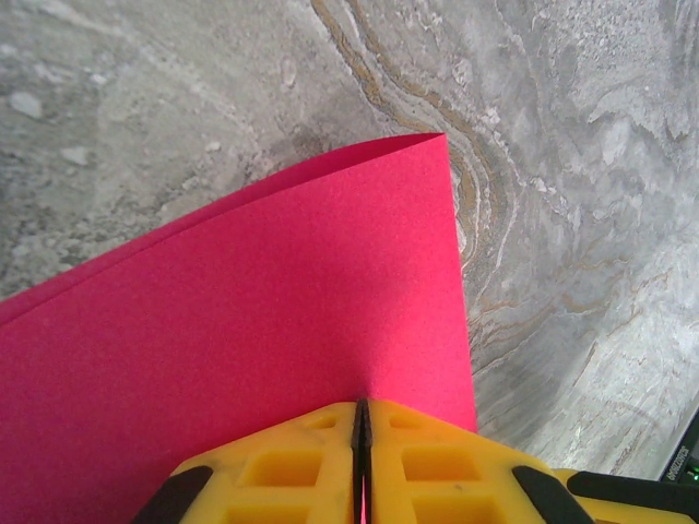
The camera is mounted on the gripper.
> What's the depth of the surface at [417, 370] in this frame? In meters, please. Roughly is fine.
Somewhere near 0.10 m.
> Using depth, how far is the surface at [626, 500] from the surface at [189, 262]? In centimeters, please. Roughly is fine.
It comes to 12 cm.
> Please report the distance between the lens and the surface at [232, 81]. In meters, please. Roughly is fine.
0.06 m.
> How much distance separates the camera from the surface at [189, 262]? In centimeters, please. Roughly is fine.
The camera is 6 cm from the surface at [189, 262].
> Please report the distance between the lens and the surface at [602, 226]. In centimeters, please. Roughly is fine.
17 cm.
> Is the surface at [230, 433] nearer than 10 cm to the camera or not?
yes
